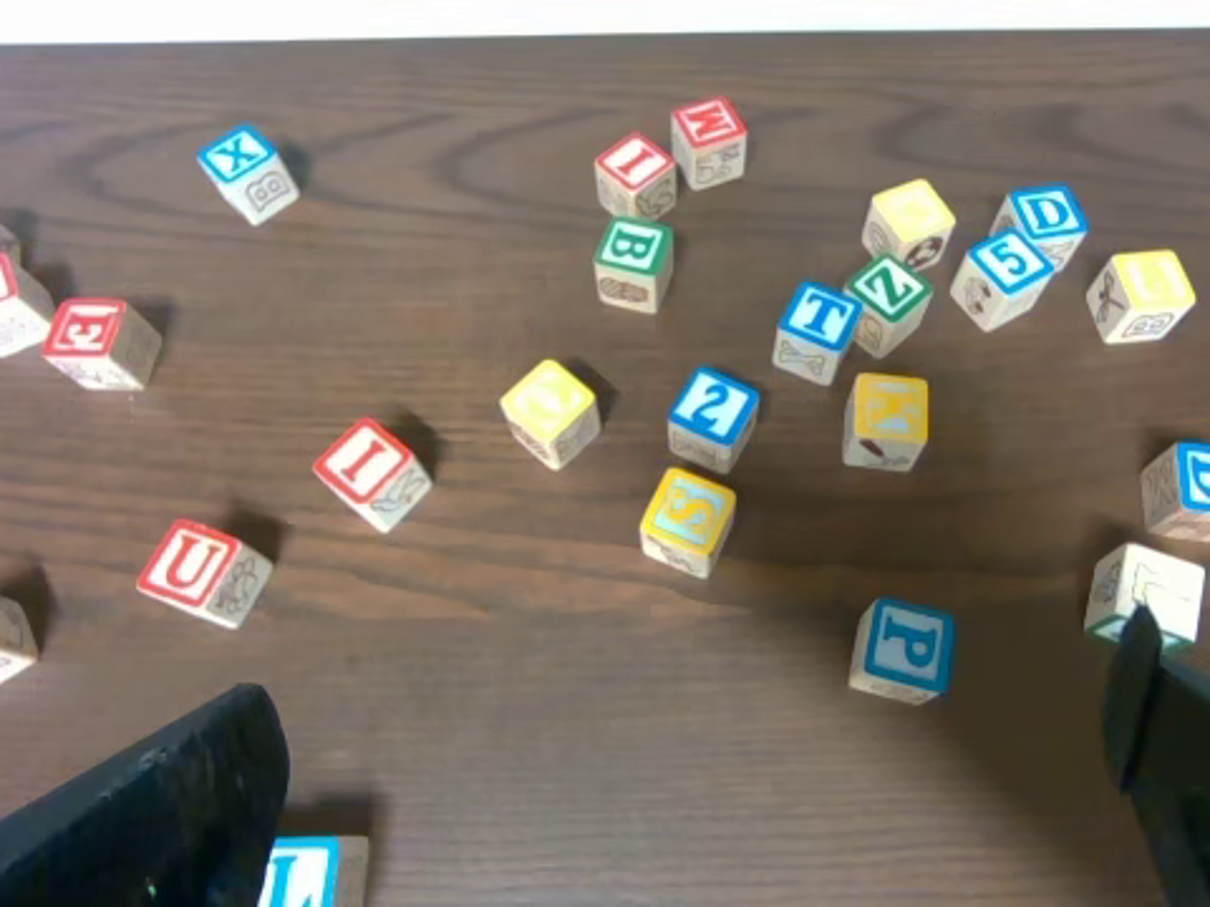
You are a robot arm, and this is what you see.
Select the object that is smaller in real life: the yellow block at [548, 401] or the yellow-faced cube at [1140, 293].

The yellow block

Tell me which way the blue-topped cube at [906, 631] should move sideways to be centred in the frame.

Left

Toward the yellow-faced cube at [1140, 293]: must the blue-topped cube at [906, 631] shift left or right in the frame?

Right

